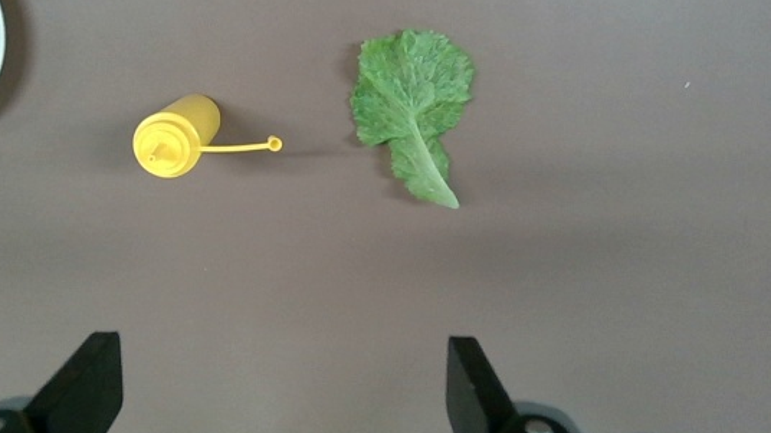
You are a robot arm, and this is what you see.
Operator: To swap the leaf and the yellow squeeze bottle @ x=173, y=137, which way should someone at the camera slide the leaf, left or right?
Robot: Left
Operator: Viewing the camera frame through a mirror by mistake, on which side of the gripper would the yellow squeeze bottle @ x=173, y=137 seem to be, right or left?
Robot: Right
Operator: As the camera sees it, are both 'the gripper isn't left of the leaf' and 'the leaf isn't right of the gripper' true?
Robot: No
